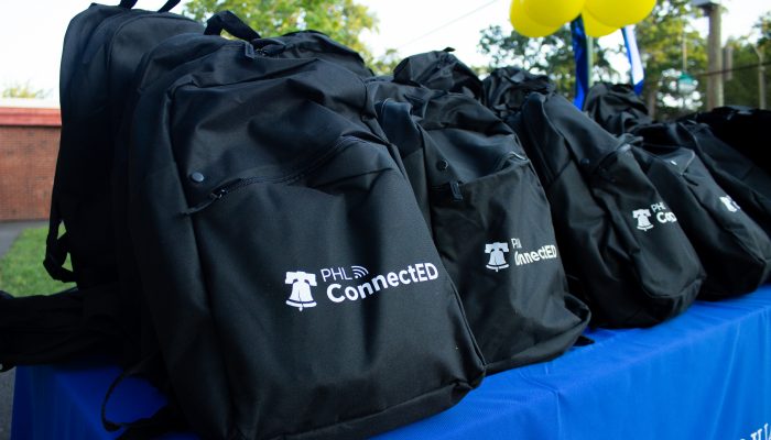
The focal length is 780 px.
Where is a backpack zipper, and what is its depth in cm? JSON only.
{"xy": [268, 179], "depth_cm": 85.2}
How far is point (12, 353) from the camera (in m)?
1.02
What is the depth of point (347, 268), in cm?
83.8
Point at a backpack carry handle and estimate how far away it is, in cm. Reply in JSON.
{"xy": [229, 26], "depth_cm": 107.0}
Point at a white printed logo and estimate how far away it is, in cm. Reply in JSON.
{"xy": [351, 287], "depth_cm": 82.8}
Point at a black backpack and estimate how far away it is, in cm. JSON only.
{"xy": [485, 220], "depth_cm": 103.5}
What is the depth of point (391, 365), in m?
0.81
